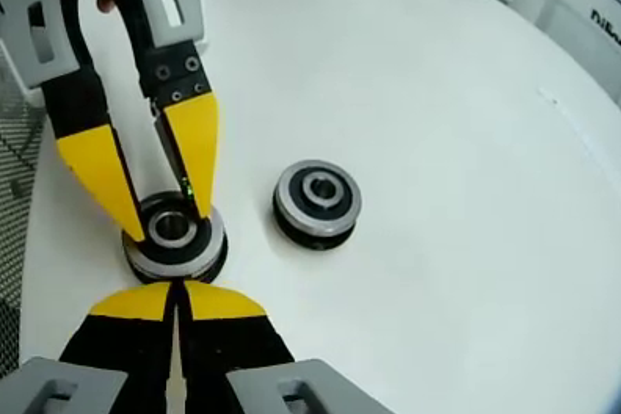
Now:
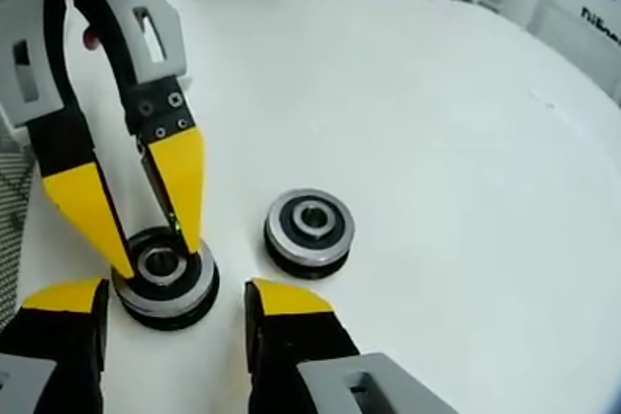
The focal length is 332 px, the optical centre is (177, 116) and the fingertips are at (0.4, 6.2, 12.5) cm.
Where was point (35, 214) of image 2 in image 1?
[46, 176]
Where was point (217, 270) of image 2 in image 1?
[226, 236]
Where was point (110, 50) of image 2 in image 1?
[126, 14]
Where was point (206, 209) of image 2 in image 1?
[218, 176]
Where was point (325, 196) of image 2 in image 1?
[334, 169]
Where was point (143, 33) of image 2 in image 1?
out of view
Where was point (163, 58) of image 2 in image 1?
[181, 23]
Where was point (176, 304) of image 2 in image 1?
[185, 268]
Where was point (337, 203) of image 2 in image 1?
[346, 175]
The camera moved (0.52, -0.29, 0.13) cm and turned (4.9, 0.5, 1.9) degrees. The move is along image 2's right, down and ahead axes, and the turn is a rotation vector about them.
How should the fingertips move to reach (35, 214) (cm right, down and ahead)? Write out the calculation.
Match in image 1: (46, 176)
Lens distortion: too large to triangulate
Depth ≈ 17.0 cm
Right of the camera ≈ -8.0 cm
Down from the camera ≈ 5.5 cm
Offset = (right, down, depth) - fingertips = (-8.0, 5.5, 17.0) - (0.4, 6.2, 12.5) = (-8.4, -0.7, 4.5) cm
Is that point where the fingertips would close? no
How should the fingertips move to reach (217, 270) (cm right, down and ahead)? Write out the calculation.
Match in image 1: (226, 236)
Lens distortion: noticeable, but triangulation still works here
With the camera's turn undone = (226, 236) rotated by (-4.9, -0.5, -1.9) degrees = (229, 267)
Parallax in x = 229 - 217 = 12 px
Pixels from centre = 229 - 177 = 52 px
Depth = (focal length × move right - pixels from centre × move ahead) / parallax = (332 × 0.52 - 52 × 0.13) / 12 = (172.64 - 6.76) / 12 = 165.88 / 12 = 13.8 cm
Right of the camera ≈ 1.8 cm
Down from the camera ≈ 6.9 cm
Offset = (right, down, depth) - fingertips = (1.8, 6.9, 13.8) - (0.4, 6.2, 12.5) = (1.4, 0.7, 1.3) cm
Is that point where the fingertips would close? maybe
